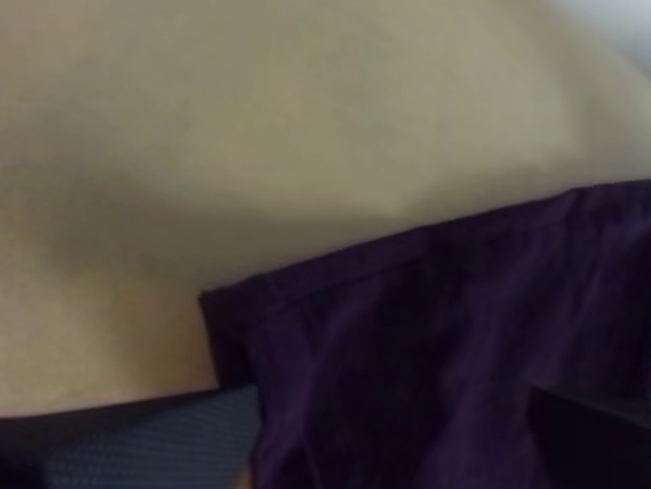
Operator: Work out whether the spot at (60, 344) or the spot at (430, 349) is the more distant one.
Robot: spot at (430, 349)
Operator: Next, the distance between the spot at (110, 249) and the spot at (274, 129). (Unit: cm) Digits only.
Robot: 7.7
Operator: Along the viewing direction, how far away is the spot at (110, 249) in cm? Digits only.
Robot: 13.9
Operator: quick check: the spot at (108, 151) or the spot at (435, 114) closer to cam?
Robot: spot at (108, 151)
